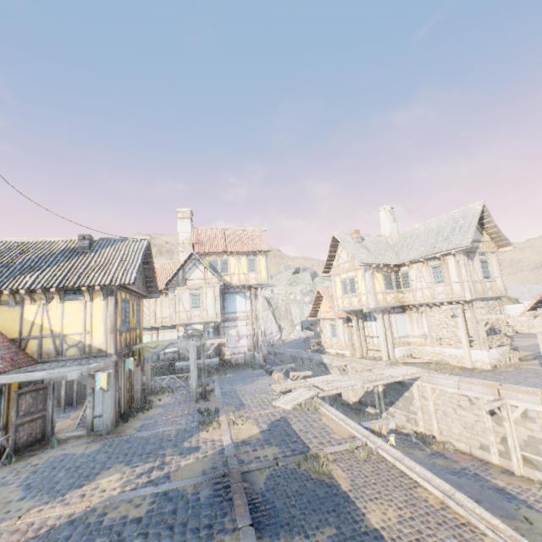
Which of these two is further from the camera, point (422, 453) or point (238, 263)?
point (238, 263)

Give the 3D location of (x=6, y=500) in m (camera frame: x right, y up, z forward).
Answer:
(-6.66, -5.79, 6.82)

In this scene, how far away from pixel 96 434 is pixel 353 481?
986 centimetres

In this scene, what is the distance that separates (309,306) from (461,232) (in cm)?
4133

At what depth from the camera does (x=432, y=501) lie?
5586 mm

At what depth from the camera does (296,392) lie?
1332 centimetres

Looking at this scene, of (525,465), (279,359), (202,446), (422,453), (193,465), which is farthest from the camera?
(279,359)

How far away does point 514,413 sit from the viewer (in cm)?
1144

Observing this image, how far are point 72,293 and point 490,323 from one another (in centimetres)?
2139

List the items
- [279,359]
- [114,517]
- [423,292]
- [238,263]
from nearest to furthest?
[114,517]
[423,292]
[238,263]
[279,359]

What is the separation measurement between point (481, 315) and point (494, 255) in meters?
4.71

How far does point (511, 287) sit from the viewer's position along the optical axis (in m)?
36.1

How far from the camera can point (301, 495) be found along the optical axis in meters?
6.11

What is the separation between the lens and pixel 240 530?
5.14 metres

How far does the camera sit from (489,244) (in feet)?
59.3

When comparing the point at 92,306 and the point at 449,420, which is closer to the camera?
the point at 92,306

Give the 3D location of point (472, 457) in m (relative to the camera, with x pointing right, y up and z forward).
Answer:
(9.40, -8.73, 12.67)

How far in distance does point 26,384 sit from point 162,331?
43.7 feet

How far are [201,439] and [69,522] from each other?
13.3 ft

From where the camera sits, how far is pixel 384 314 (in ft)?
65.2

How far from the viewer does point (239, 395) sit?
14.5 metres

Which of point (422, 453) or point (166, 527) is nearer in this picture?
point (166, 527)

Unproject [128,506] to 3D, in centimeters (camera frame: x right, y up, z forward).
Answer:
(-328, -540, 623)
